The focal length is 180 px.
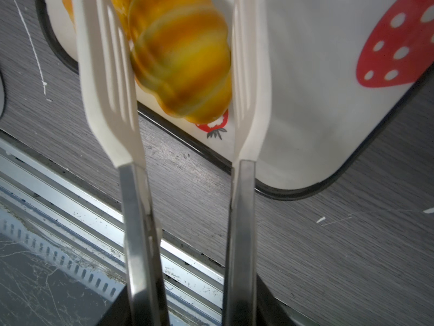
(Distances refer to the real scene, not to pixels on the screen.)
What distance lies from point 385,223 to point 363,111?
9.5 cm

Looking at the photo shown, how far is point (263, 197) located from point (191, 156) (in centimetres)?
7.5

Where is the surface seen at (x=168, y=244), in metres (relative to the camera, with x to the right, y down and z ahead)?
(-0.055, 0.085, 0.198)

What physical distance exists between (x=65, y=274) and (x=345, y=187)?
336 millimetres

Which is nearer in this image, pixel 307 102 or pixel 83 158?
pixel 307 102

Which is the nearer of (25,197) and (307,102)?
(307,102)

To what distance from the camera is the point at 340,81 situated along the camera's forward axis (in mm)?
140

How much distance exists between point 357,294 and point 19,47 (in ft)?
1.292

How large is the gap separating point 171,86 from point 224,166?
0.074 metres

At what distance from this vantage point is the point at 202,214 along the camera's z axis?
0.185 m

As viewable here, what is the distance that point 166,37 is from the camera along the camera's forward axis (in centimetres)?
9.6

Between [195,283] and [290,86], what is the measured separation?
21.0cm

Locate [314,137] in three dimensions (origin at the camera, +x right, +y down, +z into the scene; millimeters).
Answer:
(74, -18, 151)

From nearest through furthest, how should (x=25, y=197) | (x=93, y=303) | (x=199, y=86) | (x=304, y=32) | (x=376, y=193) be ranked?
(x=199, y=86) < (x=304, y=32) < (x=376, y=193) < (x=25, y=197) < (x=93, y=303)

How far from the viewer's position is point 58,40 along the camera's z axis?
135mm

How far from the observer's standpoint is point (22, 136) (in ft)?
0.582

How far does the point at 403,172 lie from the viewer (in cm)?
15.9

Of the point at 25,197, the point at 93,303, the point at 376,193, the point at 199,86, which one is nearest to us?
the point at 199,86

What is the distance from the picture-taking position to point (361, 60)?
13.7 cm

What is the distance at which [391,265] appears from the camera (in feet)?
0.597

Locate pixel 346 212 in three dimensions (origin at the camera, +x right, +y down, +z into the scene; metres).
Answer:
(0.111, 0.040, 0.172)

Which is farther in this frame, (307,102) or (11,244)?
(11,244)

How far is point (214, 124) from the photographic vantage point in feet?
0.505
